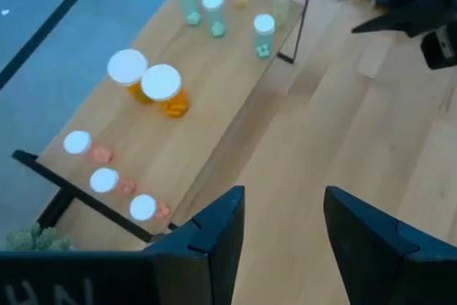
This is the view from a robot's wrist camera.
Q1. Which one's closer to the fingers, the white cap at x=129, y=64 or the plant?
A1. the white cap

